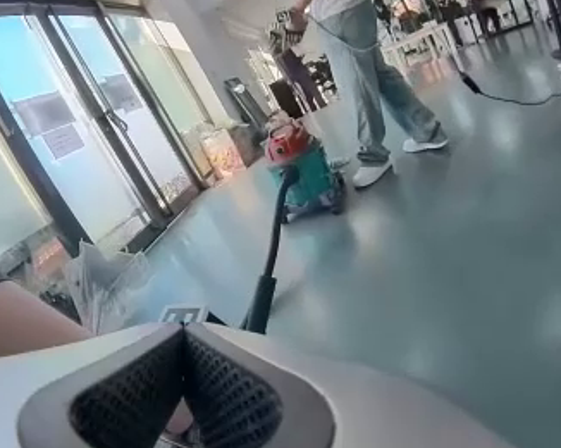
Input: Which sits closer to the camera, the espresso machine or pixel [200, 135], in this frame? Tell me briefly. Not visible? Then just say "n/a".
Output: n/a
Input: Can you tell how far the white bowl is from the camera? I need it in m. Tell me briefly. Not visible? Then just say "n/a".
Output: n/a
Input: What depth would a depth sensor at the camera report for the vacuum cleaner? I need it in m. Tell me briefly. Not visible? Then just say "n/a".
Output: Around 1.26 meters.
